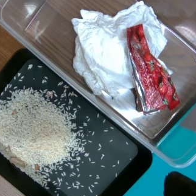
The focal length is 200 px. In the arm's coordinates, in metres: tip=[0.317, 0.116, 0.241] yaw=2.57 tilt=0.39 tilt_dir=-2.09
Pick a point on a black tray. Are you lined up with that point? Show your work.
Black tray: pixel (119, 159)
Going straight down, the gripper lands at: (74, 119)
Offset right in the image ≈ 0.080 m
Offset up in the image ≈ -0.069 m
Image right, in the arm's axes = (cos(yaw), sin(yaw)) = (cos(2.57), sin(2.57)) = (-0.841, 0.541)
Image up, in the arm's axes = (-sin(yaw), cos(yaw)) = (-0.541, -0.841)
Move = offset right × image right + offset up × image up = 0.080 × (-0.841, 0.541) + (-0.069) × (-0.541, -0.841) = (-0.030, 0.101) m
New position = tip + move = (0.317, 0.116) + (-0.030, 0.101) = (0.287, 0.217) m
Distance to move = √((-0.030)² + 0.101²) = 0.105 m
Lined up (within 0.02 m)? 0.105 ≥ 0.02, so no
